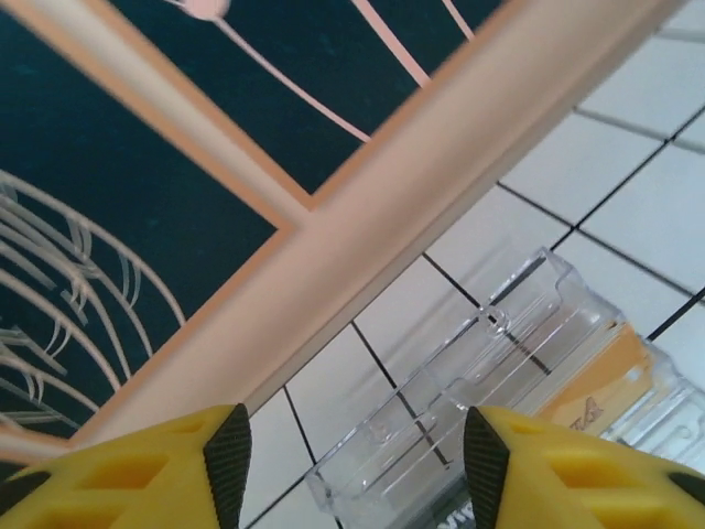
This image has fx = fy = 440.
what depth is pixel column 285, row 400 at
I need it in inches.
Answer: 17.5 in
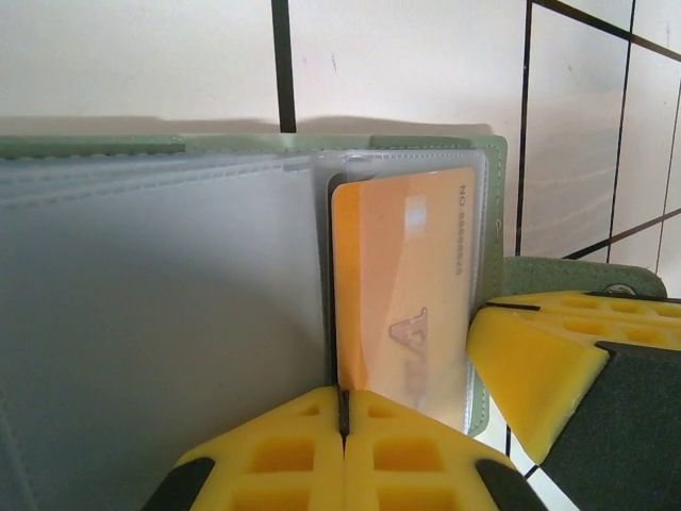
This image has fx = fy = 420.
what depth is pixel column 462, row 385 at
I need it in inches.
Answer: 5.1 in
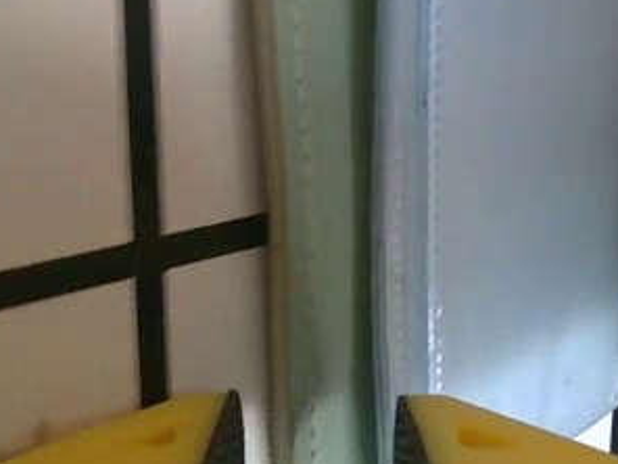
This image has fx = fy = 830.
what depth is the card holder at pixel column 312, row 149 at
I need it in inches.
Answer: 3.7 in
